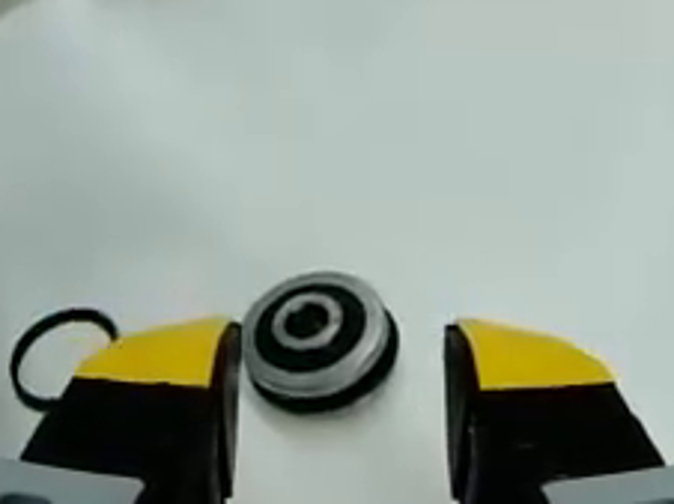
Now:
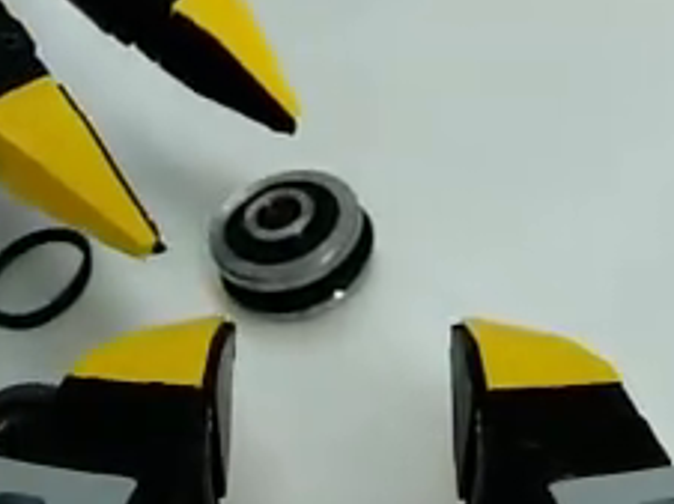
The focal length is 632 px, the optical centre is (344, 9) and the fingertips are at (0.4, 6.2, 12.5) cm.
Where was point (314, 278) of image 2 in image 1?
[342, 387]
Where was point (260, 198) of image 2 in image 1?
[288, 302]
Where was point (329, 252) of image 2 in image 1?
[356, 360]
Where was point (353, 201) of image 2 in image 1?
[378, 303]
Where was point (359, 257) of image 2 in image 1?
[385, 364]
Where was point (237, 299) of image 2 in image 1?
[266, 398]
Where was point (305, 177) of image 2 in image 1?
[331, 280]
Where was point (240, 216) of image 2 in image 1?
[269, 320]
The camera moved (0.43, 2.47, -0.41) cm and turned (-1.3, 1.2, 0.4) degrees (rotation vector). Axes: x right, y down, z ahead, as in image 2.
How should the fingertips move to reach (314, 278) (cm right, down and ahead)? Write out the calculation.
In image 1: (342, 387)
Lens distortion: too large to triangulate
Estimated depth ~ 14.5 cm
Right of the camera ~ -0.7 cm
Down from the camera ~ 6.6 cm
From the fingertips = (right, down, depth) - fingertips = (-0.7, 6.6, 14.5) - (0.4, 6.2, 12.5) = (-1.1, 0.4, 2.0) cm
Would the fingertips close on that exact spot? no
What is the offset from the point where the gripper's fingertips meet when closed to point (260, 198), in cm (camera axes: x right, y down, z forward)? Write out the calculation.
In image 1: (288, 302)
Lens distortion: too large to triangulate
Estimated depth ~ 17.0 cm
Right of the camera ~ -2.3 cm
Down from the camera ~ 5.3 cm
From the fingertips = (right, down, depth) - fingertips = (-2.3, 5.3, 17.0) - (0.4, 6.2, 12.5) = (-2.7, -0.9, 4.5) cm
Would the fingertips close on that exact spot? no
